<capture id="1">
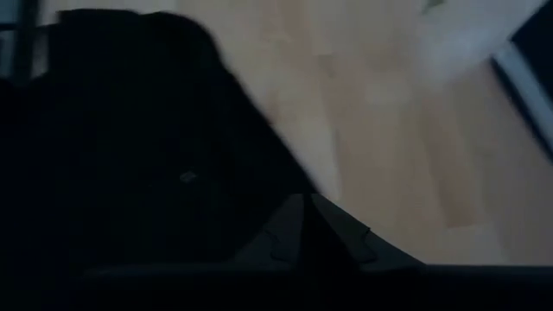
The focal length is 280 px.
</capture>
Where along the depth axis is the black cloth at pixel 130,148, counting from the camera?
Its depth is about 16.0 centimetres.
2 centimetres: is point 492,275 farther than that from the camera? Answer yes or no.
yes
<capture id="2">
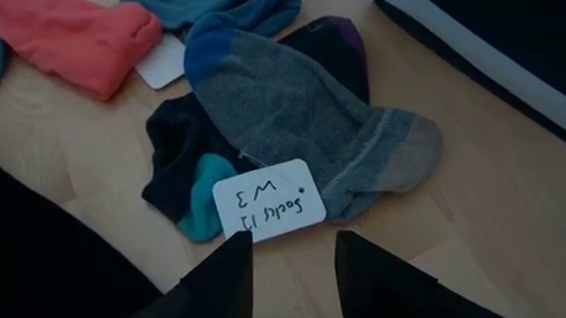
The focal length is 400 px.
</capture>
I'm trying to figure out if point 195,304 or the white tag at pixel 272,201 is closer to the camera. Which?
That would be point 195,304.
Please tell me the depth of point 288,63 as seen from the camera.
About 23.7 centimetres.
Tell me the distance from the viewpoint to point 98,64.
I'd estimate 24.0 centimetres.
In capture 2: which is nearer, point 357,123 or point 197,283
The nearer one is point 197,283.
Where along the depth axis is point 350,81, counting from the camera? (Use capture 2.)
It's 24.5 centimetres away.
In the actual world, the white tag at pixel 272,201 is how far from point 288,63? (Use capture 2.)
About 8.5 centimetres, straight-line.
